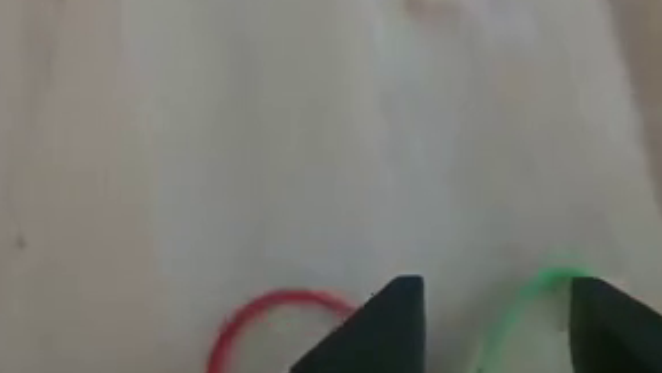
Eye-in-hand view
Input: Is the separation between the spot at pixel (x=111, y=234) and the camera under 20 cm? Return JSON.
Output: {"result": true}
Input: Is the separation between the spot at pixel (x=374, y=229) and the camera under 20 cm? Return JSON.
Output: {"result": true}
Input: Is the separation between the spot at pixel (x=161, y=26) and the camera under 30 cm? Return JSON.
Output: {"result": true}
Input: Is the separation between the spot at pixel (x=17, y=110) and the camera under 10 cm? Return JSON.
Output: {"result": false}
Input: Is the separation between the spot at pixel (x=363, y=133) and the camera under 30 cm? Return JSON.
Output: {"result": true}
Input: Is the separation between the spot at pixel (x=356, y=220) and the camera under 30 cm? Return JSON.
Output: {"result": true}
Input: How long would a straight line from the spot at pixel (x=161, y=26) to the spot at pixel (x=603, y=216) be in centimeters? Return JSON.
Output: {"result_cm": 8.6}
